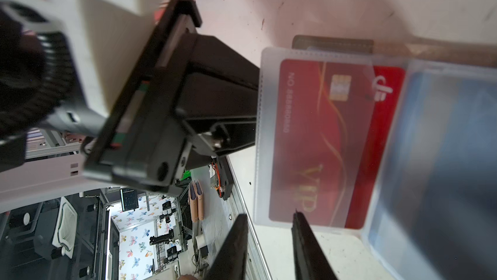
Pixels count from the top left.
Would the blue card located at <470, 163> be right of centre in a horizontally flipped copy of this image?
no
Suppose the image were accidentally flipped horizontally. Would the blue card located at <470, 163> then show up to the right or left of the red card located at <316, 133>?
left
